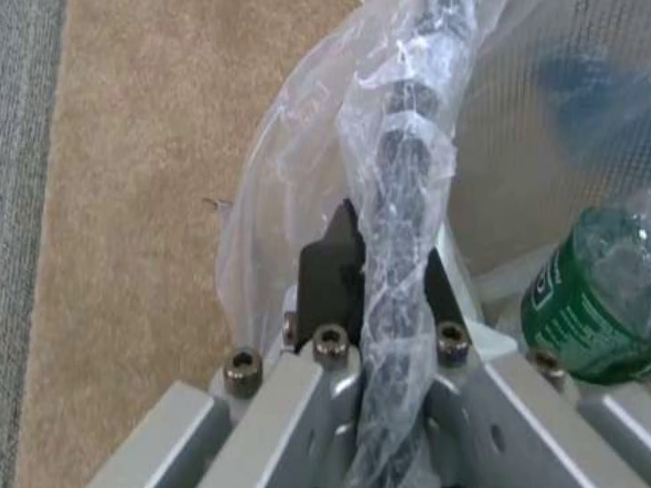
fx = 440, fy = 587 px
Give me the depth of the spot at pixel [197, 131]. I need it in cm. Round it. Estimated at 46 cm.
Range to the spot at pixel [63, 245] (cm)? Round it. 42 cm or so.
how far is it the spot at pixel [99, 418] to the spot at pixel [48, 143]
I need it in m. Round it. About 0.24 m.
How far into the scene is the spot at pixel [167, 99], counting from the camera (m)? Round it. Looks like 0.48 m.
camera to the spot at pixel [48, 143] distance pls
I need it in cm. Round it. About 47 cm.
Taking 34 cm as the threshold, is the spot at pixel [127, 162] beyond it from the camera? yes
